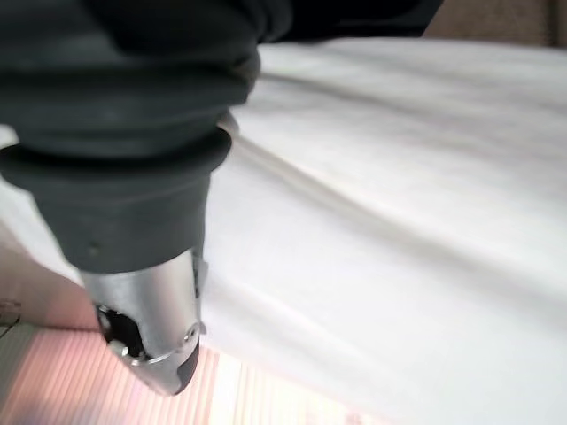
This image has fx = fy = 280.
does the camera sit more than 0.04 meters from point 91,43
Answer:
yes
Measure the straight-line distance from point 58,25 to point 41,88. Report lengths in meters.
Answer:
roughly 0.023 meters
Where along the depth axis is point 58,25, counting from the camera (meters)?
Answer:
roughly 0.097 meters
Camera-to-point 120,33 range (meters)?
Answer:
roughly 0.098 meters
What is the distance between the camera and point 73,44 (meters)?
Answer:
roughly 0.097 meters
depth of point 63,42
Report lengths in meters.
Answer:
roughly 0.097 meters
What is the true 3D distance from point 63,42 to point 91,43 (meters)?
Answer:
roughly 0.010 meters
